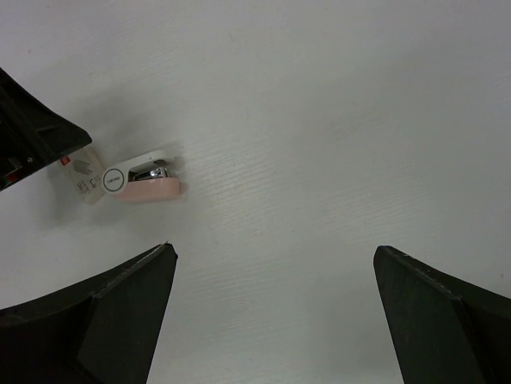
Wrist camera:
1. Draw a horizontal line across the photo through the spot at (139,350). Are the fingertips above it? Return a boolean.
True
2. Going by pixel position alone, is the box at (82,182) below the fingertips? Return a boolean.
False
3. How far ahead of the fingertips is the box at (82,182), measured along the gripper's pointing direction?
5.5 in
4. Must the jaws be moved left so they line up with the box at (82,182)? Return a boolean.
True
